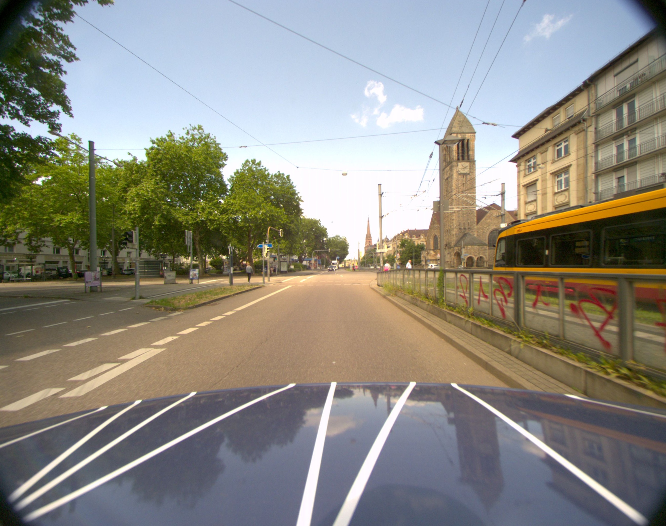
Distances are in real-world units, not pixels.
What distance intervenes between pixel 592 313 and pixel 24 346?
10.00m

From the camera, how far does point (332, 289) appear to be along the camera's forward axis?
15042mm

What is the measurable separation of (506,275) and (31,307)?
22.5 m

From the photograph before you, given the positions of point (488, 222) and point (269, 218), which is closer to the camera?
point (269, 218)

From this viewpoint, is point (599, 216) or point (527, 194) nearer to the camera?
point (599, 216)

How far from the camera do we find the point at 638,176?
1878 cm

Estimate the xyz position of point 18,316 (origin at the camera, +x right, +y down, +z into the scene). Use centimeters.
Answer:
(-1177, 187, 870)

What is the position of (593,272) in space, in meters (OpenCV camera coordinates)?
(8.45, 0.24, 7.63)

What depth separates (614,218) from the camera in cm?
710

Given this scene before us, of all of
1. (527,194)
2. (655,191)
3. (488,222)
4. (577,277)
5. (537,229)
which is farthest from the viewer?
(488,222)

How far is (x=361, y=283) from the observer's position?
19.6 m

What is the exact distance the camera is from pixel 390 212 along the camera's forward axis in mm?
19189

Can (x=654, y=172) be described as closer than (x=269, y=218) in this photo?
Yes

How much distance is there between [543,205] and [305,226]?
59548 mm

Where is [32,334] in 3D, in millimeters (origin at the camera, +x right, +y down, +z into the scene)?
(-7923, 1808, 6139)

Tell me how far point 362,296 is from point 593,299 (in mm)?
9850

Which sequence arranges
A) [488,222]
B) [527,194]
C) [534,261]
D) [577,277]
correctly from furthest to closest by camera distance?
[488,222] → [527,194] → [534,261] → [577,277]

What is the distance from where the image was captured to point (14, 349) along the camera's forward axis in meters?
4.99

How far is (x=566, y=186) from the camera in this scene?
89.2ft

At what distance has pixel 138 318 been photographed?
7842 mm

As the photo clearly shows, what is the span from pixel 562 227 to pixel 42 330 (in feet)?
56.2

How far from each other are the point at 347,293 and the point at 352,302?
2889mm

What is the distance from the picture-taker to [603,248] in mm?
7412
